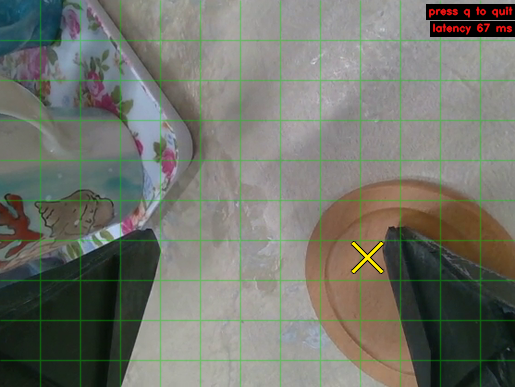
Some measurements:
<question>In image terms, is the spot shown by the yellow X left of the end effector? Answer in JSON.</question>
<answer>{"estimate": false}</answer>
